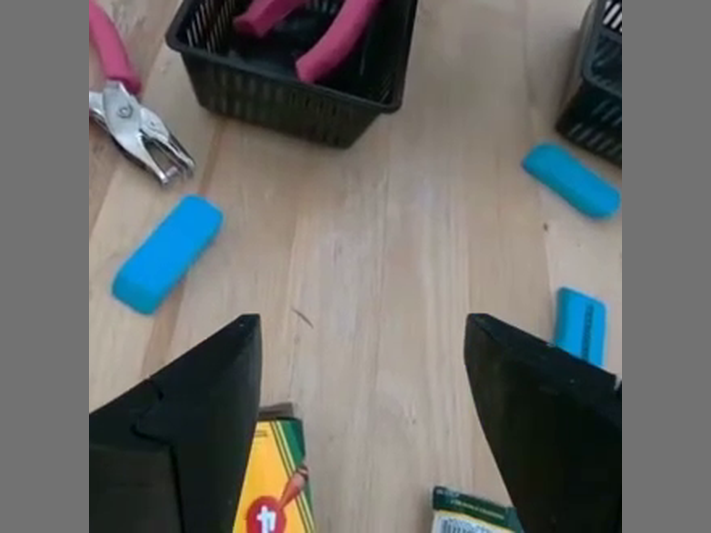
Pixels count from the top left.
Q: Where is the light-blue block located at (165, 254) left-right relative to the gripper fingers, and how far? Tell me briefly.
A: Something like 0.077 metres left.
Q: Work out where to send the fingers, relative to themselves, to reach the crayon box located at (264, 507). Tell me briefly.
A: About 0.029 metres left, 0.103 metres down and 0.049 metres forward.
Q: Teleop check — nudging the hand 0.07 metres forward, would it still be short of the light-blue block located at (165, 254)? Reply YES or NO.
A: YES
